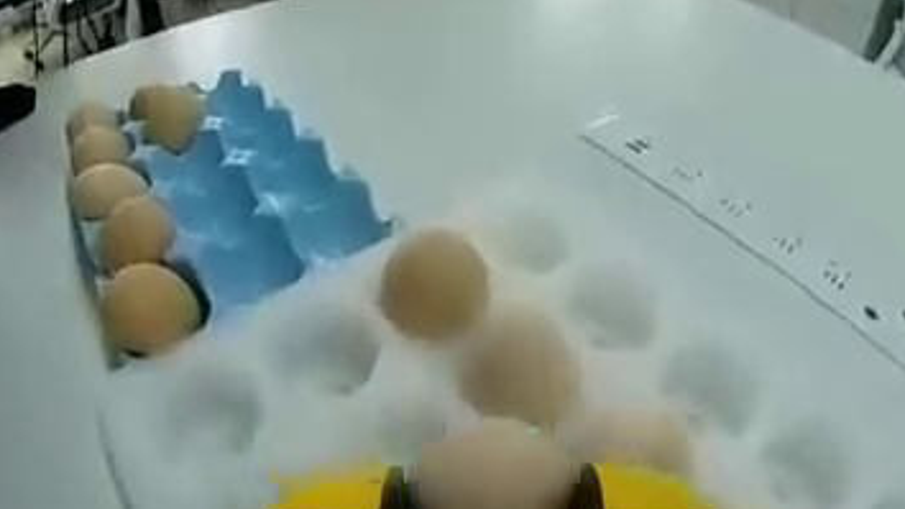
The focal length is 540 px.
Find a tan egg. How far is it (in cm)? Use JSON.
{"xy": [435, 280], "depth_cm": 19.6}
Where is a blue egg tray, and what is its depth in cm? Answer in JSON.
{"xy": [264, 211], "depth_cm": 23.7}
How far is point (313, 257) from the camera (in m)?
0.226
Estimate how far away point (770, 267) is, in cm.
28.3
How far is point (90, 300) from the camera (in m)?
0.225
